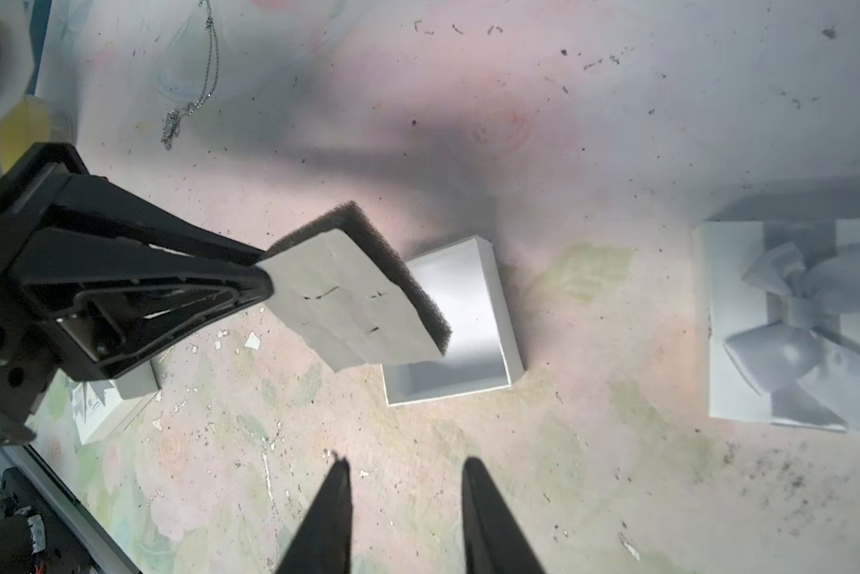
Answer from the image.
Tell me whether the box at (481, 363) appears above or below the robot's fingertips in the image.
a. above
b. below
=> a.
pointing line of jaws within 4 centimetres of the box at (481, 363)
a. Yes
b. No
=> b.
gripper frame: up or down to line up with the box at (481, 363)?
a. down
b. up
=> a.
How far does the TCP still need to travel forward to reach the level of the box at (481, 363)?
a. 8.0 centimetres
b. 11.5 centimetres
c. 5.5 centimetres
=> b.
